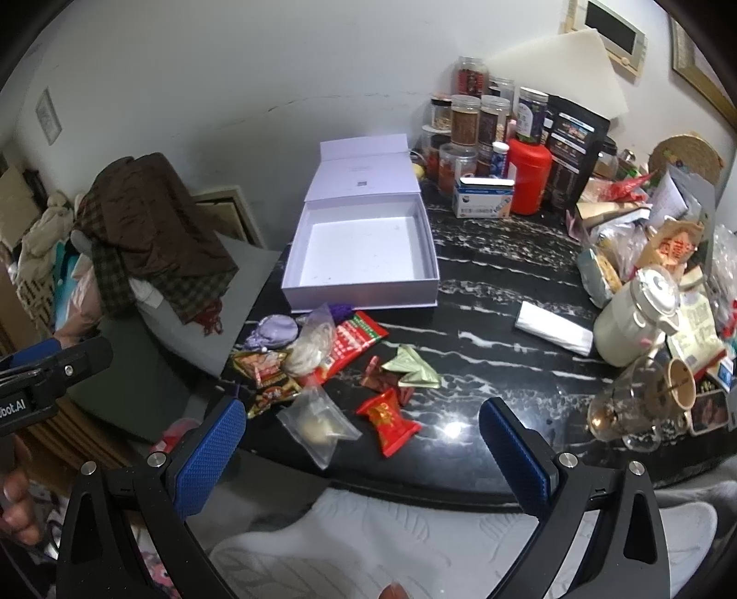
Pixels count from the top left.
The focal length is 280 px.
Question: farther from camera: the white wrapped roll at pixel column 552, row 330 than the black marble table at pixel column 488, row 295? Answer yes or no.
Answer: No

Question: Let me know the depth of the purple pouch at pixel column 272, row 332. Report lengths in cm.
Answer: Maybe 37.1 centimeters.

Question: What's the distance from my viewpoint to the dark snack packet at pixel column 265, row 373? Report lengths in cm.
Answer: It's about 31.6 centimeters away.

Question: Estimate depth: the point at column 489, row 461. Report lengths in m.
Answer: The camera is 0.280 meters from the point at column 489, row 461.

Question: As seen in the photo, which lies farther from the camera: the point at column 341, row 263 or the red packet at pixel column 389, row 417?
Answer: The point at column 341, row 263, it's more distant.

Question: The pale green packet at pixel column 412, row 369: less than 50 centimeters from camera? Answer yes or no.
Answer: Yes

